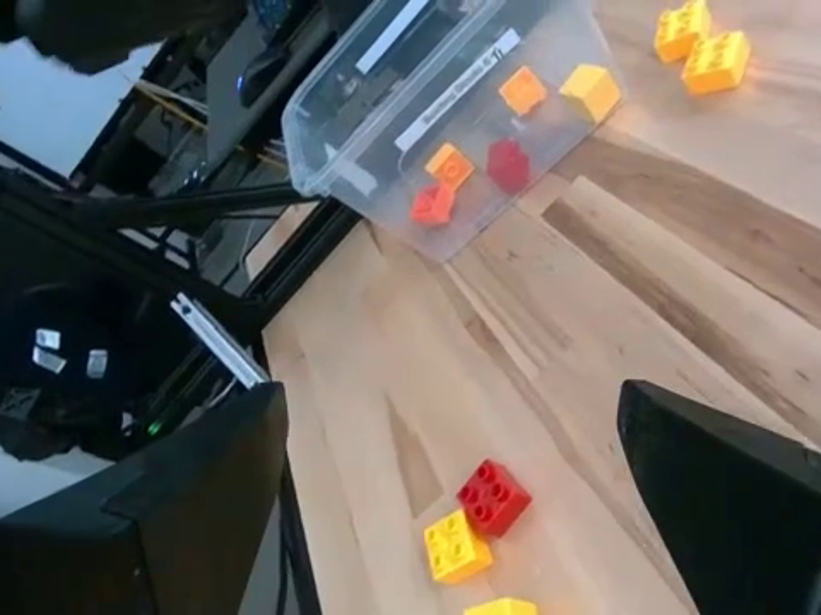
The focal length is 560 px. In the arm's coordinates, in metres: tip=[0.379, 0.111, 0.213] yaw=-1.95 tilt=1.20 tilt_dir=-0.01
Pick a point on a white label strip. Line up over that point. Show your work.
White label strip: at (508, 41)
Going straight down, the gripper lands at: (789, 593)
Gap right in the picture ≈ -0.011 m
Gap up in the picture ≈ 0.319 m
Picture right, in the arm's axes = (cos(yaw), sin(yaw)) = (cos(-1.95), sin(-1.95)) = (-0.370, -0.929)
Picture up, in the arm's axes = (-sin(yaw), cos(yaw)) = (0.929, -0.370)
Move = gap right × picture right + gap up × picture up = -0.011 × (-0.370, -0.929) + 0.319 × (0.929, -0.370) = (0.300, -0.108) m
Goal = tip + move = (0.379, 0.111) + (0.300, -0.108) = (0.679, 0.003) m
Length of the move = √(0.300² + (-0.108)²) = 0.319 m
Already lined up (within 0.02 m)? 0.319 ≥ 0.02, so no
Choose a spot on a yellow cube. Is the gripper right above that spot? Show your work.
Yellow cube: at (589, 87)
Going straight down, the gripper lands at: (789, 593)
Gap right in the picture ≈ 0.010 m, after correcting for the viewing angle (in raw pixels, the point is left of the landing spot)
Gap up in the picture ≈ 0.338 m
Picture right, in the arm's axes = (cos(yaw), sin(yaw)) = (cos(-1.95), sin(-1.95)) = (-0.370, -0.929)
Picture up, in the arm's axes = (-sin(yaw), cos(yaw)) = (0.929, -0.370)
Move = gap right × picture right + gap up × picture up = 0.010 × (-0.370, -0.929) + 0.338 × (0.929, -0.370) = (0.310, -0.134) m
Goal = tip + move = (0.379, 0.111) + (0.310, -0.134) = (0.689, -0.023) m
Length of the move = √(0.310² + (-0.134)²) = 0.338 m
Lined up (within 0.02 m)? 0.338 ≥ 0.02, so no
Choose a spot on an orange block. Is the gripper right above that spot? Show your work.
Orange block: at (524, 93)
Going straight down, the gripper lands at: (789, 593)
Gap right in the picture ≈ -0.025 m
Gap up in the picture ≈ 0.322 m
Picture right, in the arm's axes = (cos(yaw), sin(yaw)) = (cos(-1.95), sin(-1.95)) = (-0.370, -0.929)
Picture up, in the arm's axes = (-sin(yaw), cos(yaw)) = (0.929, -0.370)
Move = gap right × picture right + gap up × picture up = -0.025 × (-0.370, -0.929) + 0.322 × (0.929, -0.370) = (0.308, -0.096) m
Goal = tip + move = (0.379, 0.111) + (0.308, -0.096) = (0.687, 0.015) m
Length of the move = √(0.308² + (-0.096)²) = 0.323 m
Lined up (within 0.02 m)? 0.323 ≥ 0.02, so no
